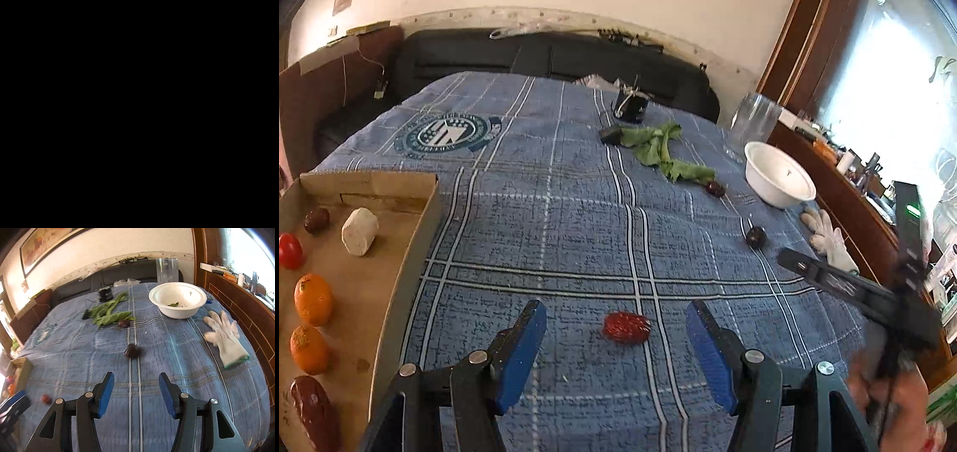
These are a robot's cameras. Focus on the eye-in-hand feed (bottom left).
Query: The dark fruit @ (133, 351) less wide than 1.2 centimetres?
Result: no
